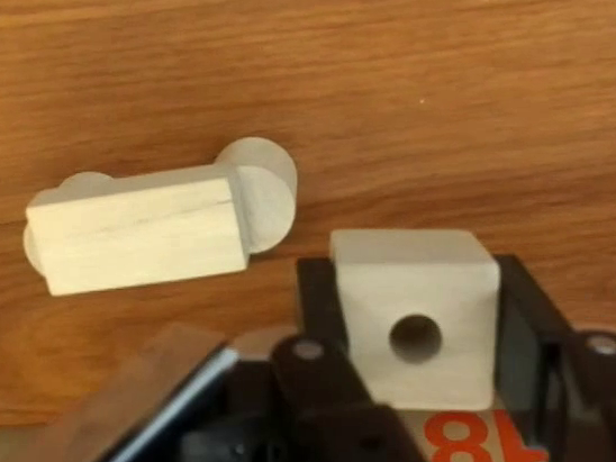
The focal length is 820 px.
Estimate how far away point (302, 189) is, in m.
0.274
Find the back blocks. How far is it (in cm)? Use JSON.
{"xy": [138, 236], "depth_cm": 23.5}
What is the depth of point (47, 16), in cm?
25.9
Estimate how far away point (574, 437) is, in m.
0.115
